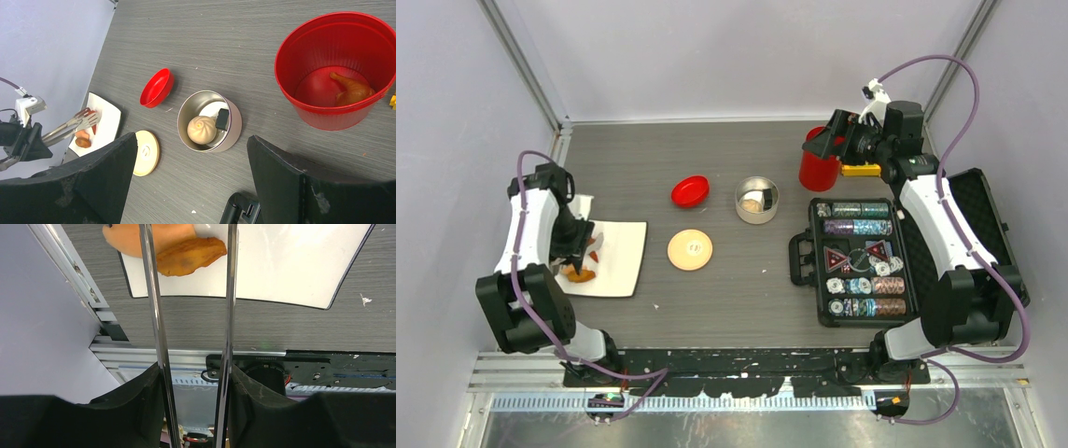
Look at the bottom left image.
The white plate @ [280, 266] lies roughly 12 centimeters from the fingertips.
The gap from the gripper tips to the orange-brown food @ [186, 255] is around 10 centimeters.
